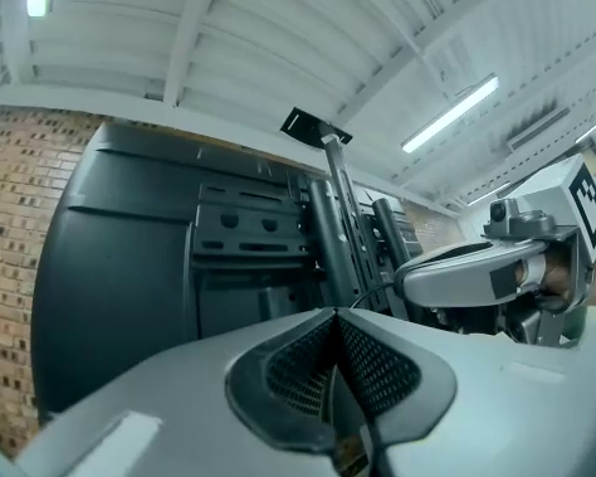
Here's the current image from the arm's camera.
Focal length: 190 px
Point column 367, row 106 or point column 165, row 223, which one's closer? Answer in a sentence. Point column 165, row 223 is closer to the camera.
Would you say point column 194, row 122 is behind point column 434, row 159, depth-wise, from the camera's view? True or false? False.
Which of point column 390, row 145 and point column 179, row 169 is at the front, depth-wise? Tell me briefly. Point column 179, row 169, by the look of it.
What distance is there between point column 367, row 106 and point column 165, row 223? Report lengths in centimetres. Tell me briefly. Straight line: 167.2 centimeters.
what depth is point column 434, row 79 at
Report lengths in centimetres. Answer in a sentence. It's 92.2 centimeters away.
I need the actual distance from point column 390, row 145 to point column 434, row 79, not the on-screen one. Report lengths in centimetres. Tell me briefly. Around 88.6 centimeters.
